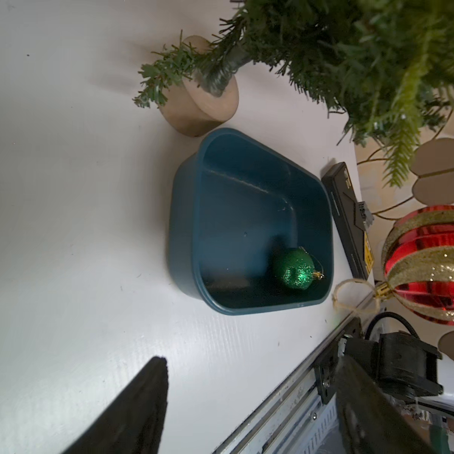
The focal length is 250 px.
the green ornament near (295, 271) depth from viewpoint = 32.8 cm
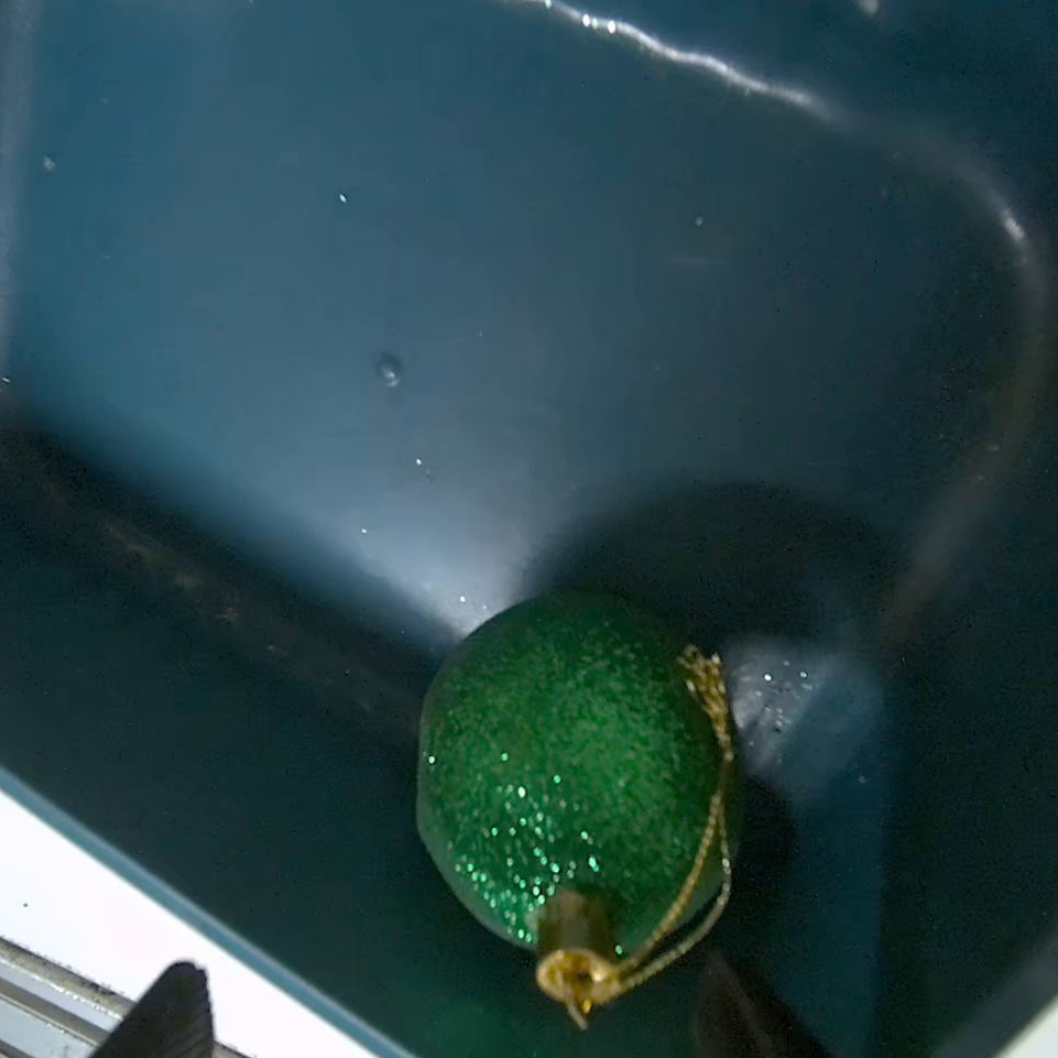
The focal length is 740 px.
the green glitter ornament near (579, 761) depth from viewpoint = 12.0 cm
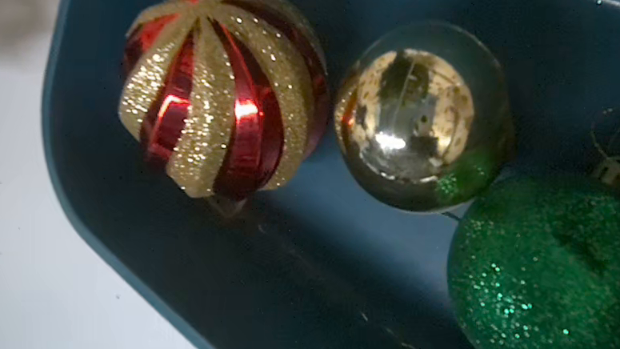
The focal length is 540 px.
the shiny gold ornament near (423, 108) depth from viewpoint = 14.9 cm
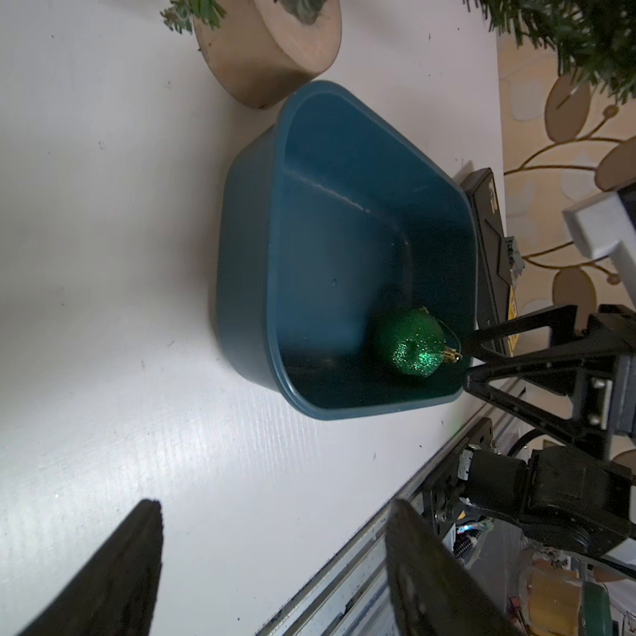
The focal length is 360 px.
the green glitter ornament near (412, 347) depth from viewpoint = 27.8 cm
